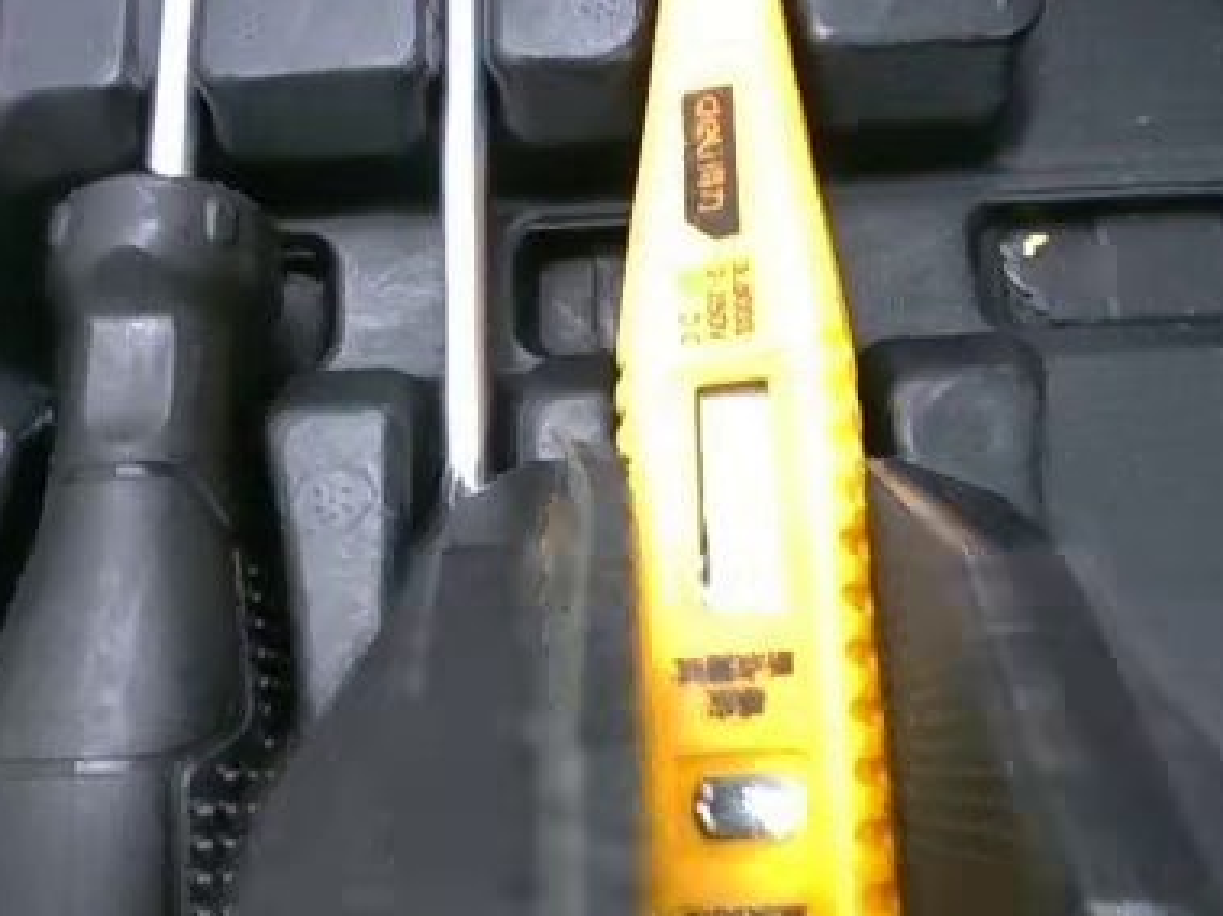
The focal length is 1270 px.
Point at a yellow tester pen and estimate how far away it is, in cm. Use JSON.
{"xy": [730, 743], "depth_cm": 9.1}
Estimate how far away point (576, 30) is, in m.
0.120
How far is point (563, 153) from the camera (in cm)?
12.7
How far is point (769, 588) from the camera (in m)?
0.094
